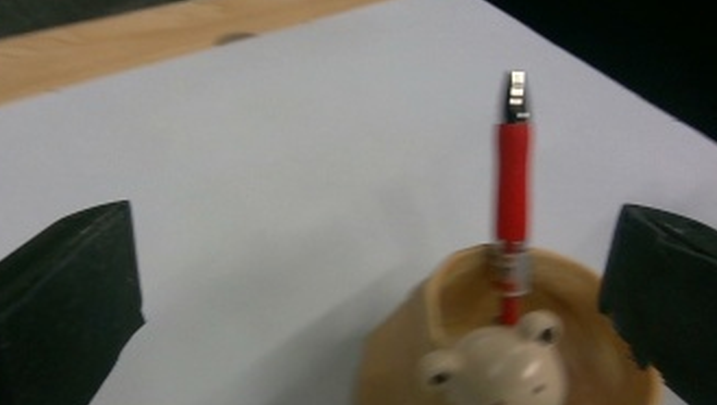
**Question:** What is the distance between the holder at column 408, row 375 and the spot at pixel column 593, row 253, measured point to point?
**Answer:** 18.6 cm.

**Question:** the camera and the holder at column 408, row 375 less than 8 cm apart? Answer yes or no.
**Answer:** No.

**Question:** Does the camera see the spot at pixel column 327, row 170 from a shorter distance than the spot at pixel column 216, row 340? Answer yes or no.
**Answer:** No.

**Question:** How far does the spot at pixel column 347, row 231 lie from the point of view of this shot?
**Answer:** 25.9 cm.

**Question:** Which one is farther, camera-wise: the spot at pixel column 456, row 79 or the spot at pixel column 412, row 1?
**Answer:** The spot at pixel column 412, row 1.

**Question:** So how far away from us is the spot at pixel column 593, row 253 in this picture?
**Answer:** 29.3 cm.

**Question:** the depth at the spot at pixel column 197, row 175?
**Answer:** 26.0 cm.

